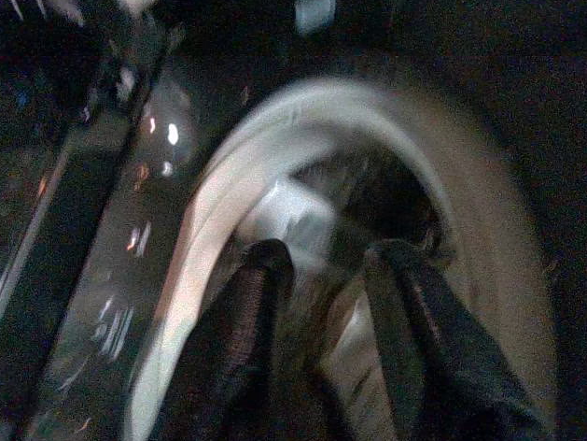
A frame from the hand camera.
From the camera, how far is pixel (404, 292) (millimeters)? 74 mm from the camera.
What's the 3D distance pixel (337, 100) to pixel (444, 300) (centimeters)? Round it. That's roughly 30 cm.
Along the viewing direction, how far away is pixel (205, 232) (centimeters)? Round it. Depth: 45 cm.
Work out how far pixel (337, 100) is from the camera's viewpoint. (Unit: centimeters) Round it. 34 cm, roughly.
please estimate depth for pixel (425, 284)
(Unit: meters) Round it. Roughly 0.07 m from the viewpoint.
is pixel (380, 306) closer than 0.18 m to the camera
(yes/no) Yes.
